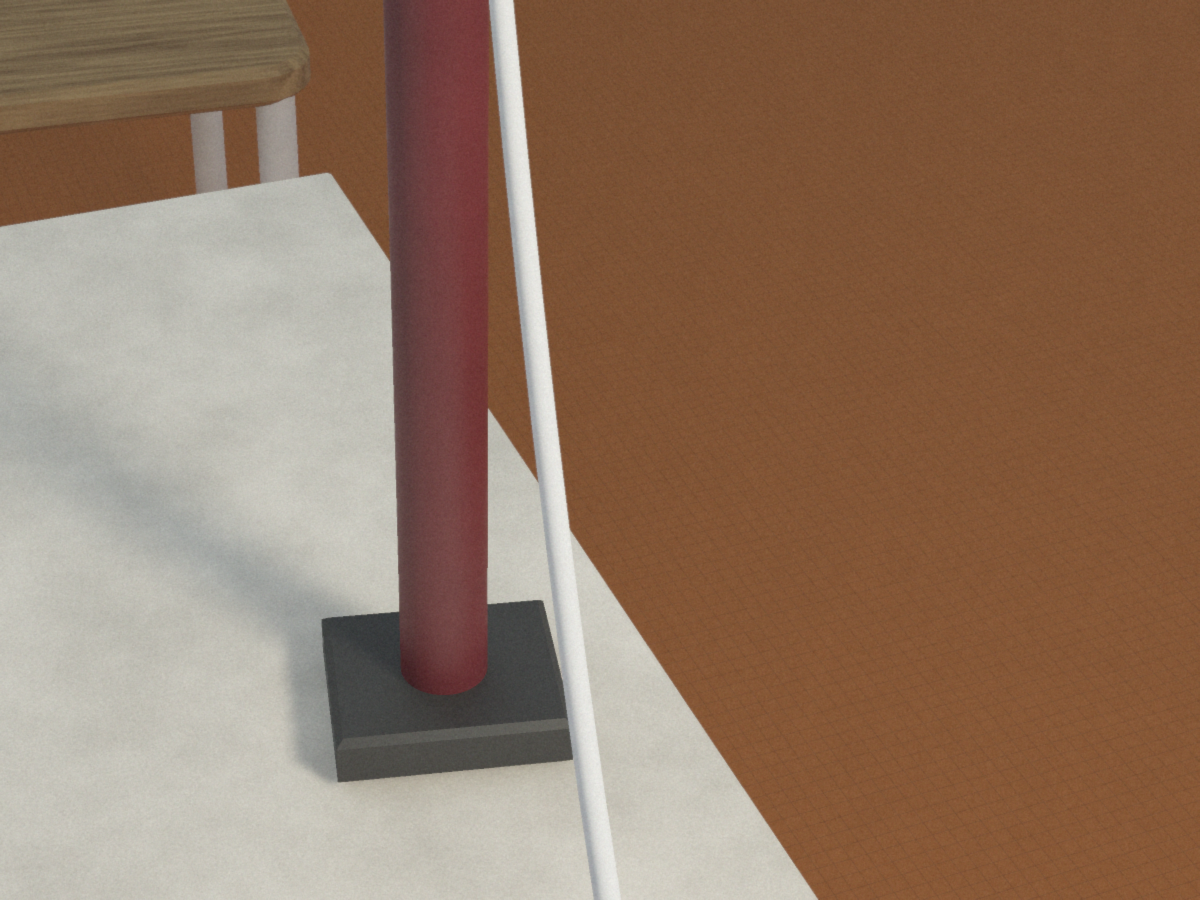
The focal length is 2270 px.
(1) Is distance camera to the surface at (433, 353) smaller than 40 cm?
A) Yes B) No
Solution: B
(2) Tell me the distance between the camera and the surface at (1193, 481).
A) 345.8 cm B) 200.5 cm C) 596.3 cm
Solution: B
(3) Can you tell me whether the surface at (530, 144) or the surface at (206, 738) is closer to the camera?
A) the surface at (206, 738) B) the surface at (530, 144)
Solution: A
